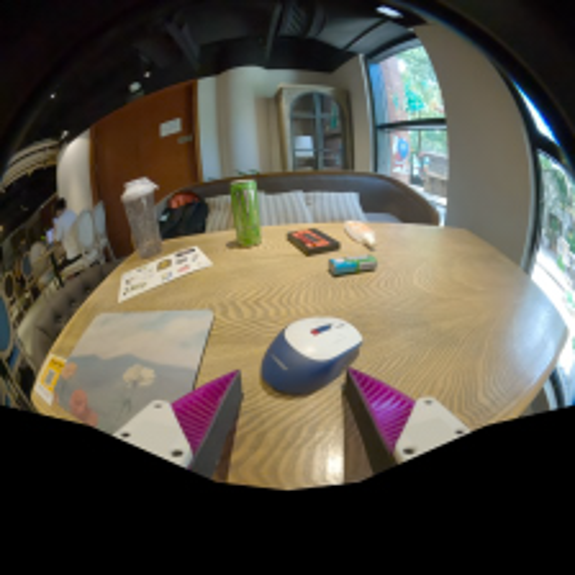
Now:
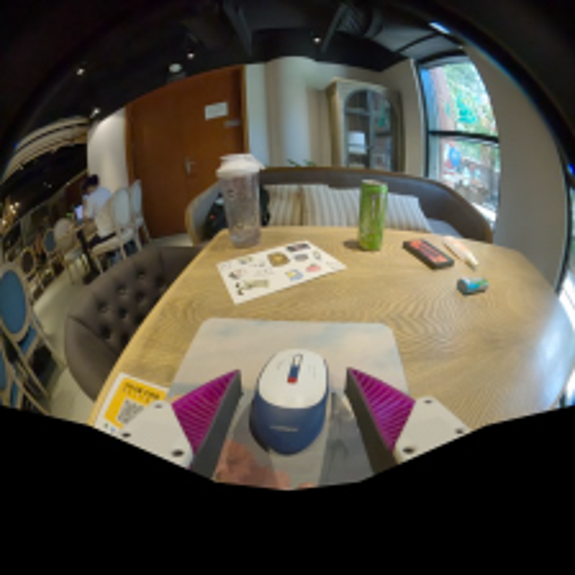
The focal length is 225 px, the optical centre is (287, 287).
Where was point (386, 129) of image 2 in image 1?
[337, 130]
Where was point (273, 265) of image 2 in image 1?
[157, 270]
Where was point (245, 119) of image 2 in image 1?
[196, 133]
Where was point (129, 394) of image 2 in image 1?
[52, 366]
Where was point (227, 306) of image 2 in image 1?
[112, 305]
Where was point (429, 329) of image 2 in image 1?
[258, 314]
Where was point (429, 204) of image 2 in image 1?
[370, 197]
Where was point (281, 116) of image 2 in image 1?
[230, 128]
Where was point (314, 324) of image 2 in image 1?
[156, 313]
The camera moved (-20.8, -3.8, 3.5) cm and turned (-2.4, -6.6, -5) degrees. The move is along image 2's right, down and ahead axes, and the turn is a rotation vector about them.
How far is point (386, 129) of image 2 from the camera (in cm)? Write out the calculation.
In image 1: (337, 130)
Lens distortion: too large to triangulate
Estimated depth ≈ 205.5 cm
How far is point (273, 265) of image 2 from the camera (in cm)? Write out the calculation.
In image 1: (157, 270)
Lens distortion: too large to triangulate
Estimated depth ≈ 43.9 cm
